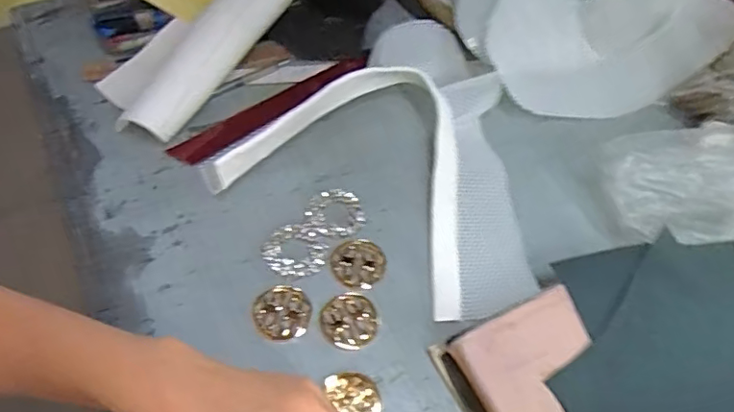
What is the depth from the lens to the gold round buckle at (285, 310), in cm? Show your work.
Edge pixels: (251, 313), (312, 313)
Actual span across the view ~ 4.8 cm
Span in the image = 312 - 251 = 61 px
Focal length ~ 550 px
Depth = focal length * actual span / span in the image = 550 * 4.8 / 61 = 43.3 cm
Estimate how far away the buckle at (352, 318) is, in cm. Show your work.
Edge pixels: (319, 321), (379, 321)
Actual span across the view ~ 4.7 cm
Span in the image = 379 - 319 = 60 px
Depth = focal length * actual span / span in the image = 550 * 4.7 / 60 = 43.1 cm
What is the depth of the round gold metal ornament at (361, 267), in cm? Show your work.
Edge pixels: (329, 262), (386, 262)
Actual span across the view ~ 4.8 cm
Span in the image = 386 - 329 = 57 px
Depth = focal length * actual span / span in the image = 550 * 4.8 / 57 = 46.3 cm
